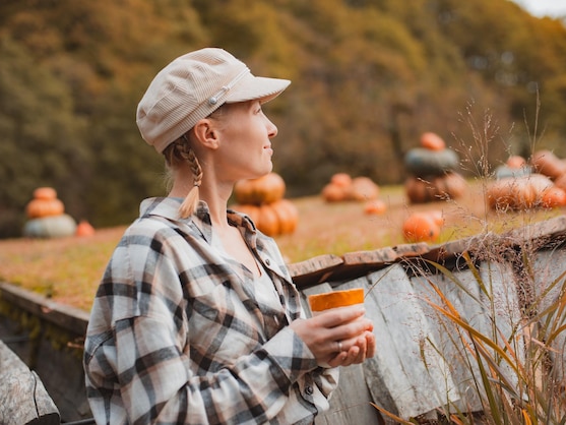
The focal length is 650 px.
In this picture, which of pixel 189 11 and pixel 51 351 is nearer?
pixel 51 351

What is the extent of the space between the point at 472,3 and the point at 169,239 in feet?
102

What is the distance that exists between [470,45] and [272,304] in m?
30.1

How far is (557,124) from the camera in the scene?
2497 cm

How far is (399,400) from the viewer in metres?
2.45

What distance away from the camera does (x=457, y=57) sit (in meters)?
28.6

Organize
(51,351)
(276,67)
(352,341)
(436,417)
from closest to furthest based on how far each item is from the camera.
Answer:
(352,341), (436,417), (51,351), (276,67)

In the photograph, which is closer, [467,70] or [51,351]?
[51,351]

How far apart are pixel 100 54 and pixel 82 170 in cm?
426

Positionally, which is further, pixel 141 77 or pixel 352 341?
pixel 141 77

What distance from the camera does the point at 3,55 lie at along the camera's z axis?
50.1 feet

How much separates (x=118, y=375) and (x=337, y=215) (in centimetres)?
793

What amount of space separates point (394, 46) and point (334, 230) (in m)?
21.5

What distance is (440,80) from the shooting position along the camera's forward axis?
2743 centimetres

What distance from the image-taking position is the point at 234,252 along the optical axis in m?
1.83

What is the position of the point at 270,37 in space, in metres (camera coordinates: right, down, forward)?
(-0.42, -6.02, 22.49)

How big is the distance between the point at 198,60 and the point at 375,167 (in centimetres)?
1893

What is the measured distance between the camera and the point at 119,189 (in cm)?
1645

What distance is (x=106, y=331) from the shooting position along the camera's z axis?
1618mm

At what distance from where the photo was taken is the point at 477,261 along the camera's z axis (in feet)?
9.27

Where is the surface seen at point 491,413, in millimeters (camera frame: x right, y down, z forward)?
(614, 592, 1927)

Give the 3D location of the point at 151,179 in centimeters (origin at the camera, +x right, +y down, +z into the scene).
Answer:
(-324, -82, 1618)

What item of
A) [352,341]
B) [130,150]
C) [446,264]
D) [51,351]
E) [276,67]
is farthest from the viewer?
[276,67]
